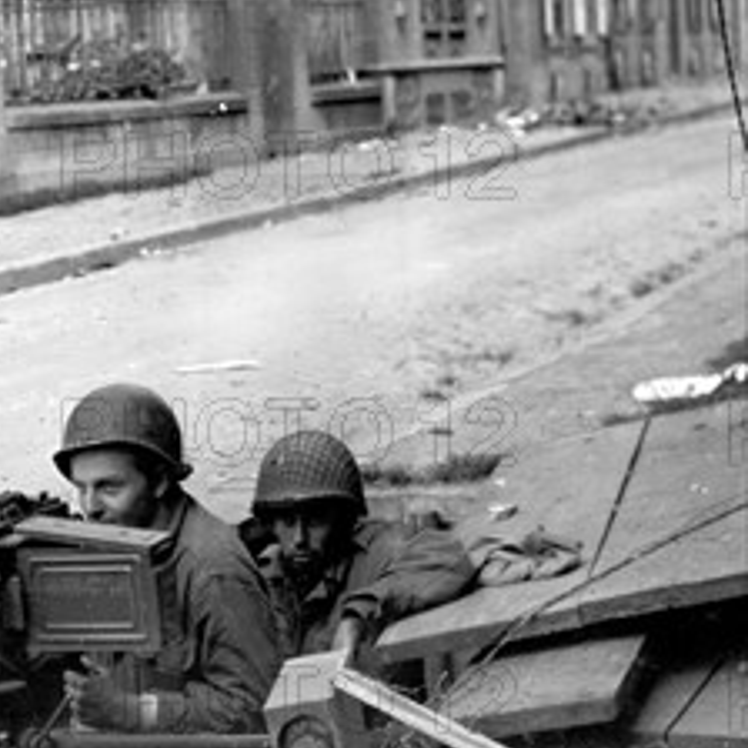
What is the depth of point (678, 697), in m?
5.457
